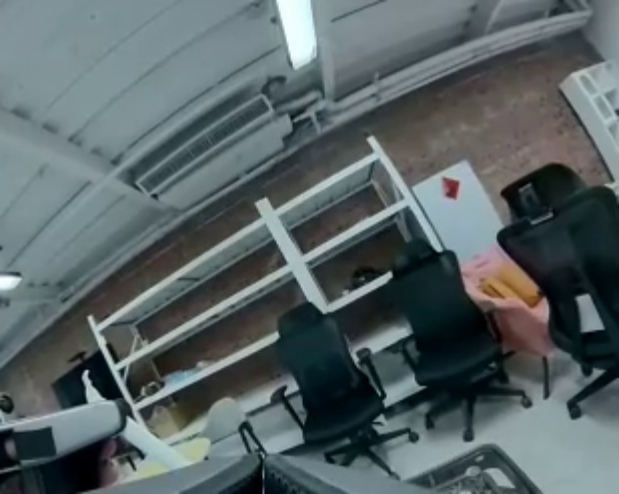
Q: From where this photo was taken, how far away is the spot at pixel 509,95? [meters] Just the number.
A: 3.00
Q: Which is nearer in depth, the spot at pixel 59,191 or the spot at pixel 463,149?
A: spot at pixel 59,191
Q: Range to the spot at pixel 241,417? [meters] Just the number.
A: 1.82
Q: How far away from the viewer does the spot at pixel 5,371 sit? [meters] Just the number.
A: 3.08
